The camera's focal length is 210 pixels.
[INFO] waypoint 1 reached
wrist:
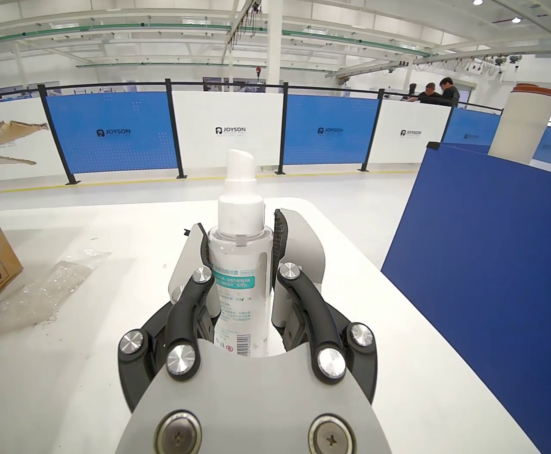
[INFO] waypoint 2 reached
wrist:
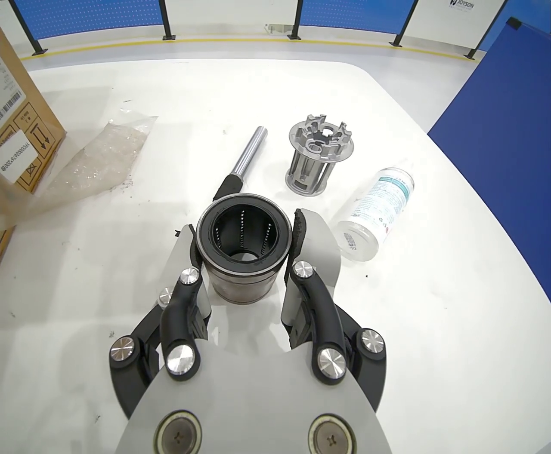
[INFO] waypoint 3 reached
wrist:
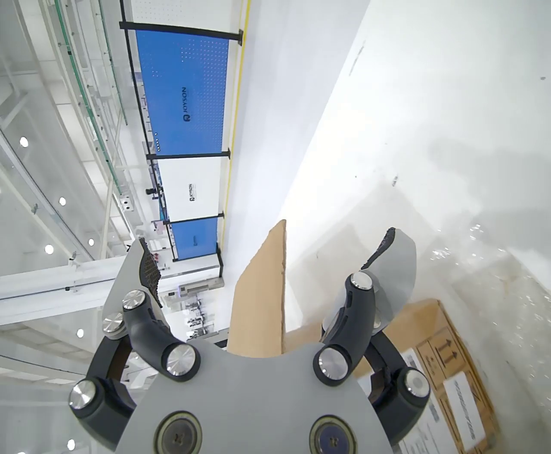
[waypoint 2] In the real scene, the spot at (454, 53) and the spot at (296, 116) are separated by 4.5 m, point to point.
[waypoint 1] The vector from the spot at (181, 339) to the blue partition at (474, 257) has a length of 0.6 m.
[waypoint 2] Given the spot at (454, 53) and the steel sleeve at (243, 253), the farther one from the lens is the spot at (454, 53).
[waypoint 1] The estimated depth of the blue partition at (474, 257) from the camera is 0.4 m.
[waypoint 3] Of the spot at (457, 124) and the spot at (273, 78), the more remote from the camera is the spot at (273, 78).
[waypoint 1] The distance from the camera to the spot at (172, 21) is 3.7 m.
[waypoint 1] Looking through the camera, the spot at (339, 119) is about 3.0 m away.
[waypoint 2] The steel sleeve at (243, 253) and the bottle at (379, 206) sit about 0.1 m from each other.
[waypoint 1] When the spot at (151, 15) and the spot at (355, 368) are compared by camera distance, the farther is the spot at (151, 15).
